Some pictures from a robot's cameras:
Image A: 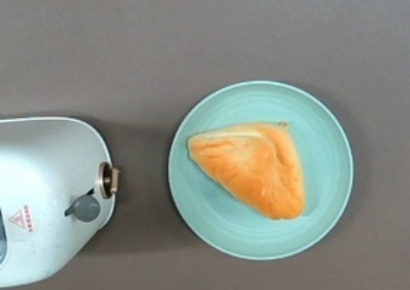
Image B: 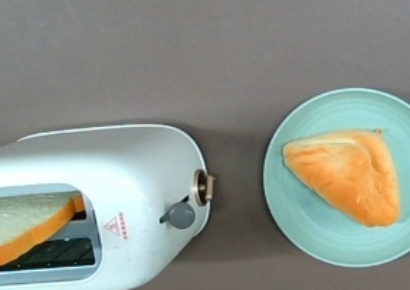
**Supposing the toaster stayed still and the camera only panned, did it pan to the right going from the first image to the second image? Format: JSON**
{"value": "no"}

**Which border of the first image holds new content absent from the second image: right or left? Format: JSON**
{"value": "right"}

